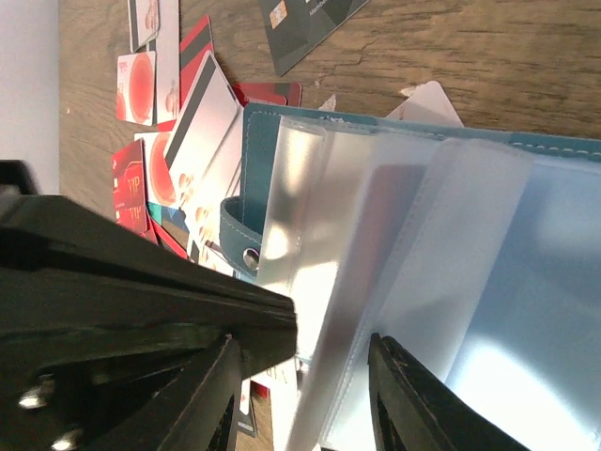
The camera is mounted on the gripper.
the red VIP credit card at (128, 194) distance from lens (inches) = 12.7
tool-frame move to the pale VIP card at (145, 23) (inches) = 4.8 to the left, 3.7 up and 9.5 forward
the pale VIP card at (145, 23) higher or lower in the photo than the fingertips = higher
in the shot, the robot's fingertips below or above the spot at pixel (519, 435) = above
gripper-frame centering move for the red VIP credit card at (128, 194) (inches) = 6.1 to the left and 1.6 down
